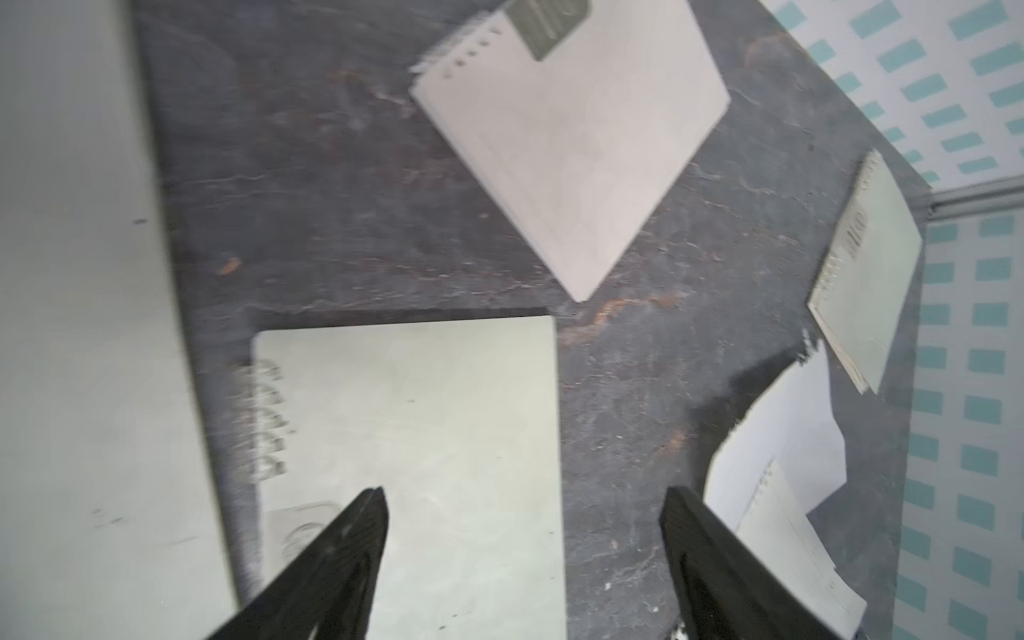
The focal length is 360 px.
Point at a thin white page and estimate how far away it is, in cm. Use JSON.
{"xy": [417, 409], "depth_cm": 18.7}
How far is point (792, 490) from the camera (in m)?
0.334
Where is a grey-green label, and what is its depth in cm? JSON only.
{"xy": [545, 21], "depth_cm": 21.8}
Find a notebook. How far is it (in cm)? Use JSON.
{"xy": [865, 276], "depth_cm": 38.5}
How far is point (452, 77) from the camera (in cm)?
19.5
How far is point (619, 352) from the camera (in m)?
0.247
